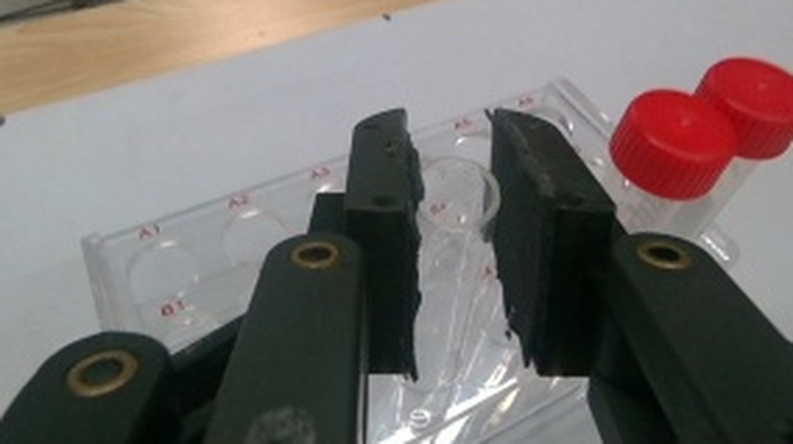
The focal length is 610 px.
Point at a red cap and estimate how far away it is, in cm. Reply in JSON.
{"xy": [674, 141], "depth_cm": 11.1}
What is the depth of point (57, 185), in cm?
25.4
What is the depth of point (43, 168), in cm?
26.0
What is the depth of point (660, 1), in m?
0.37
